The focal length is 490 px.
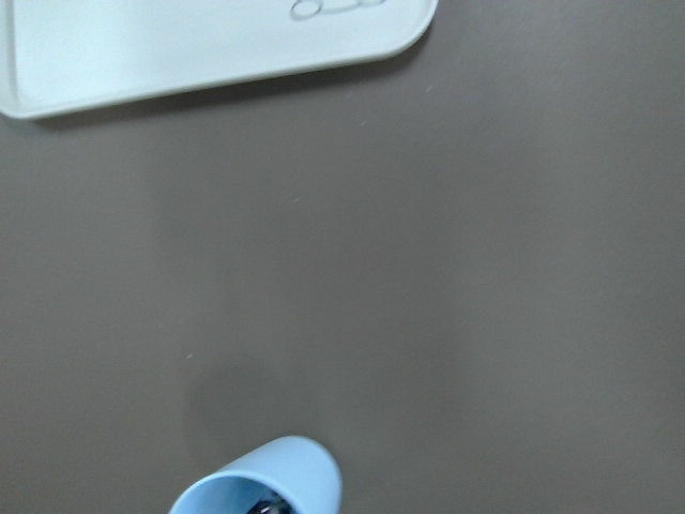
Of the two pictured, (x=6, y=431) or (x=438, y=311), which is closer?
(x=438, y=311)

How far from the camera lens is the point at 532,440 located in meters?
0.280

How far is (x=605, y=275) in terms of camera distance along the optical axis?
10.89 inches

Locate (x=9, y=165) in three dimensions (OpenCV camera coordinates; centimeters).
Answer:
(-23.9, -6.4, 35.3)

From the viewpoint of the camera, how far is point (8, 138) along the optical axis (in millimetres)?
353

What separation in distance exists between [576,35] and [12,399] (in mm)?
435

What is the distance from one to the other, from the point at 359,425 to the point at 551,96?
0.736ft

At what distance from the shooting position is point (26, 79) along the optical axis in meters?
0.351

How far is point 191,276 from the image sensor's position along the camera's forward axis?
1.062 ft

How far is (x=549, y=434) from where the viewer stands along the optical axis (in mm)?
279

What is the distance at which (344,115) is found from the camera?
12.12 inches

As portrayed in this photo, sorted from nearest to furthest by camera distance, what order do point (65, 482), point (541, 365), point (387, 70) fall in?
1. point (541, 365)
2. point (387, 70)
3. point (65, 482)

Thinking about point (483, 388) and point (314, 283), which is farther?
point (314, 283)

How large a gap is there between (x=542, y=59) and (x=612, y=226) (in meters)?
0.105

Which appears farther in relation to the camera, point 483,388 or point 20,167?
point 20,167

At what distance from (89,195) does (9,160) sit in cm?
7.1

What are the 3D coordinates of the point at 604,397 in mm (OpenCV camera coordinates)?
(145, 79, 274)

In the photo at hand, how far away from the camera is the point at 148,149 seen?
1.091 ft

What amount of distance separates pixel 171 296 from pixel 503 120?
23.5cm

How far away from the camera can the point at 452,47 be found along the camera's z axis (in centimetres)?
29.7

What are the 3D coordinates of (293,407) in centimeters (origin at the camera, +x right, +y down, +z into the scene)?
(-3.1, 9.4, 30.7)

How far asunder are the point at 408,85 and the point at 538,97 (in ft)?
0.250

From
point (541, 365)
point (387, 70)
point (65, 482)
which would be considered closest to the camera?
point (541, 365)
